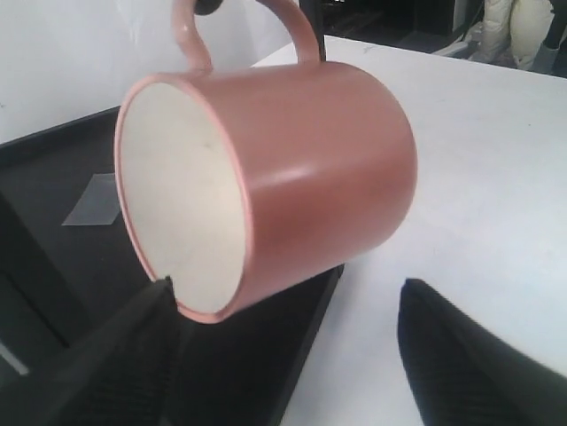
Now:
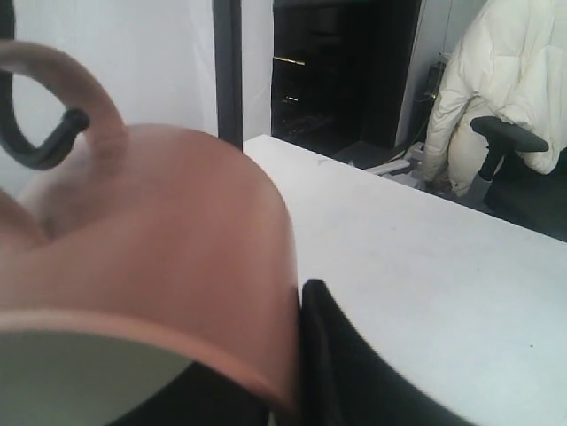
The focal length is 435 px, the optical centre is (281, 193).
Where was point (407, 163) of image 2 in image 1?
[467, 45]
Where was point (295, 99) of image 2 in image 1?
[341, 1]
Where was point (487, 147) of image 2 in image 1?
[552, 11]
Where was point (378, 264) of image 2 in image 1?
[427, 133]
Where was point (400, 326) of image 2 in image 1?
[447, 181]
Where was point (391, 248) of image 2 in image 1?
[439, 118]
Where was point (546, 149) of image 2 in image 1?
out of view
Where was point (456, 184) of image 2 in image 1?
[520, 59]
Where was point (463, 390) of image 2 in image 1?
[506, 223]
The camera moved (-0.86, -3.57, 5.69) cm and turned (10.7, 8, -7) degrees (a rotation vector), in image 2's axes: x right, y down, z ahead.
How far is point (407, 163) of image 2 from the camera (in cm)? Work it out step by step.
Match in image 1: (467, 45)
Lens distortion: small
With the camera's turn undone = (467, 45) rotated by (-10.7, -8, 7) degrees = (403, 154)
Shift in y = 154 - 163 = -9 px, too small to triangulate
Depth ~ 178.3 cm
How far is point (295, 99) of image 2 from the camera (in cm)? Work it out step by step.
Match in image 1: (341, 1)
Lens distortion: small
With the camera's turn undone = (341, 1) rotated by (-10.7, -8, 7) degrees = (295, 98)
Shift in y = 98 - 99 = -1 px, too small to triangulate
Depth ~ 282.7 cm
